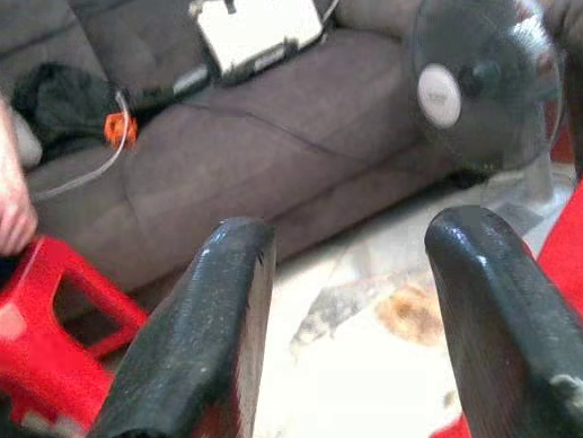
Need depth of the surface at (x=223, y=295) from the camera. Use cm. Return JSON.
Answer:
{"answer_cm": 6.7}
how far away is the surface at (x=186, y=301) from the camera in this shot
Use cm. Return JSON.
Answer:
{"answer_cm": 6.6}
Say the depth of the surface at (x=558, y=297). Use cm. Return JSON.
Answer:
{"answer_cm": 6.4}
